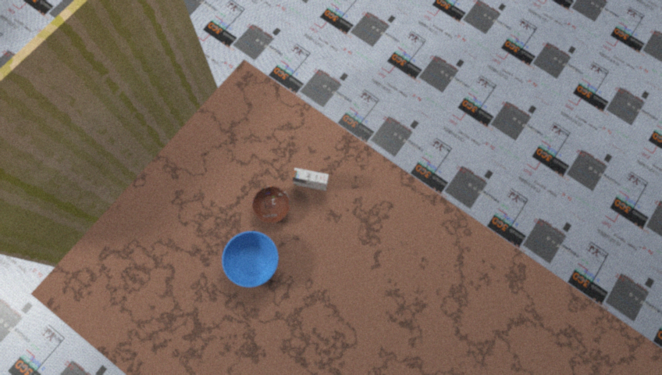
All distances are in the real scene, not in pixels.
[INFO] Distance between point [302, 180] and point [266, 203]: 11.1cm
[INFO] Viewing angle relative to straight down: 17 degrees
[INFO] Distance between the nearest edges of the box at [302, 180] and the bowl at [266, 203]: 3.2cm
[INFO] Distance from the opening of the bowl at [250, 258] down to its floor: 4.2cm
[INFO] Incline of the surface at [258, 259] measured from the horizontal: 0 degrees
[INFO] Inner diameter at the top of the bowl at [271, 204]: 8.7cm
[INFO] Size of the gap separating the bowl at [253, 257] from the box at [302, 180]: 14.9cm
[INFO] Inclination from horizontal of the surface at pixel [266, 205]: 0 degrees
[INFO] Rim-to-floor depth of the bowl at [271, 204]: 2.3cm
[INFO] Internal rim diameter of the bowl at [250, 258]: 12.1cm
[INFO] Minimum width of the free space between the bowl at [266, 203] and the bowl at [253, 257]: 3.3cm
